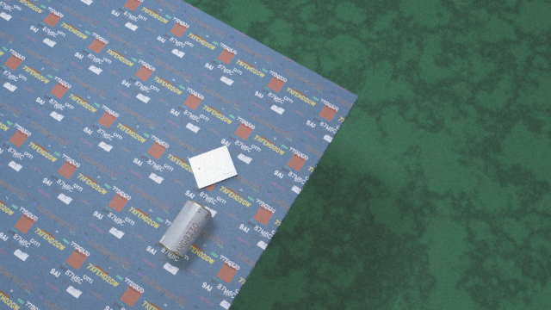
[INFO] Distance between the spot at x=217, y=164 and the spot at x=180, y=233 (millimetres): 196 mm
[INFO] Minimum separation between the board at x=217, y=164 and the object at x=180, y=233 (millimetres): 37 mm
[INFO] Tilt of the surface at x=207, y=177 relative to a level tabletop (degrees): 0 degrees
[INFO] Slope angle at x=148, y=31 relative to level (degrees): 0 degrees
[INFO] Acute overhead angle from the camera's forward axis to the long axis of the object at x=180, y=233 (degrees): 30 degrees
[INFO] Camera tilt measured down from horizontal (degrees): 72 degrees
